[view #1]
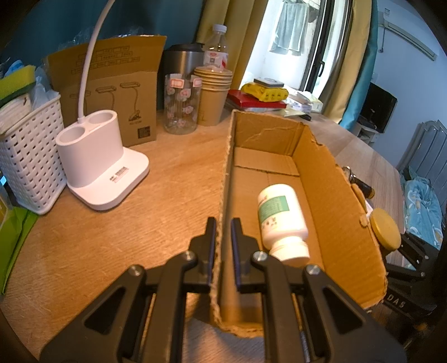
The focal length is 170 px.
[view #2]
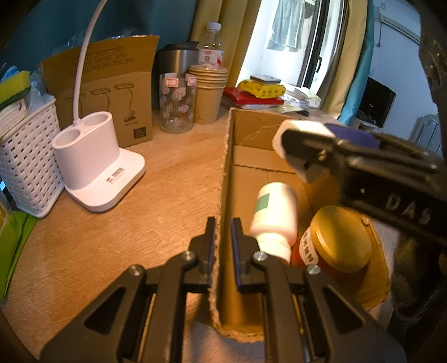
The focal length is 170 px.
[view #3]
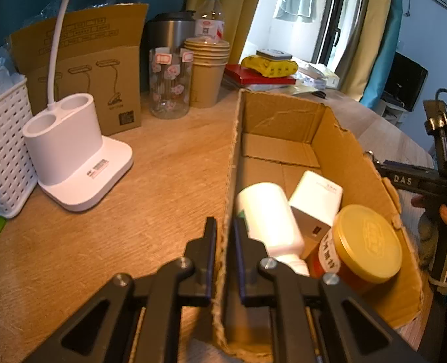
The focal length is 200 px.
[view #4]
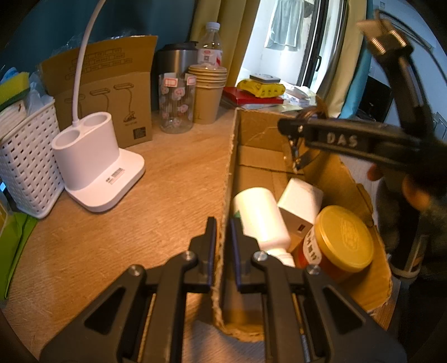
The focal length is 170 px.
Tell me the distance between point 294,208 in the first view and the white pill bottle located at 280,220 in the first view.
1.9 cm.
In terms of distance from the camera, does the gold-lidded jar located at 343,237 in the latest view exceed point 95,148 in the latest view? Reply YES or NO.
NO.
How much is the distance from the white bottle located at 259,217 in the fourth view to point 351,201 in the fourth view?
9.6 cm.
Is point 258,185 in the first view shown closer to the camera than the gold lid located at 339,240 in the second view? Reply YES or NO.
NO.
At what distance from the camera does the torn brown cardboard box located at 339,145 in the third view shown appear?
19.9 cm.
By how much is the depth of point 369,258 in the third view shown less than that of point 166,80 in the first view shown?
15.3 cm.
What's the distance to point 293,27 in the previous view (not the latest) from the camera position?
138.4 cm.
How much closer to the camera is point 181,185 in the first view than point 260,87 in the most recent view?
19.4 cm.
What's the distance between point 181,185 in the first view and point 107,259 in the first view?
12.1 cm.
